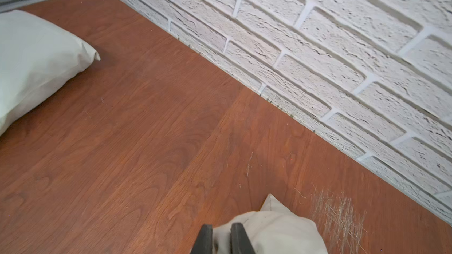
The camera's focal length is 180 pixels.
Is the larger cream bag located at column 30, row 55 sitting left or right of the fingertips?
The side of the gripper that the larger cream bag located at column 30, row 55 is on is the left.

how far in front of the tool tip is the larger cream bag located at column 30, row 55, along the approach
The forward distance from the fingertips along the gripper's axis to the larger cream bag located at column 30, row 55 is 9.5 inches.

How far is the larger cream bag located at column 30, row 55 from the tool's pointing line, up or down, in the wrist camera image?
In the gripper's frame, the larger cream bag located at column 30, row 55 sits relative to its pointing line, up or down, at 2.5 inches up.

